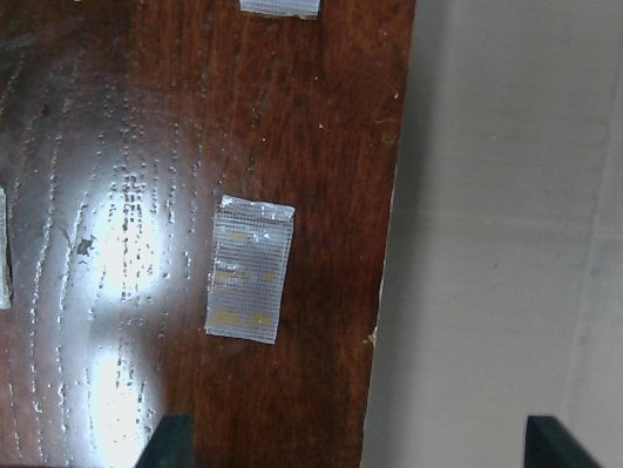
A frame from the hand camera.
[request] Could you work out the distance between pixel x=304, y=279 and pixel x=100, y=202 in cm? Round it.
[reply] 9
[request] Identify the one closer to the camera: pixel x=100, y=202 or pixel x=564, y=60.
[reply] pixel x=100, y=202
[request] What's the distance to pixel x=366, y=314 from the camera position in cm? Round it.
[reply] 23
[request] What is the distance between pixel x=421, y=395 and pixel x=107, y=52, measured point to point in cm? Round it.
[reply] 36
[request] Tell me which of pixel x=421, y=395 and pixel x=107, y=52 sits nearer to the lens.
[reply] pixel x=107, y=52
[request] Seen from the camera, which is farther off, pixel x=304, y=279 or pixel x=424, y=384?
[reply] pixel x=424, y=384
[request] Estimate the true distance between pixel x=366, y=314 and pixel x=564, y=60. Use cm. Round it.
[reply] 31
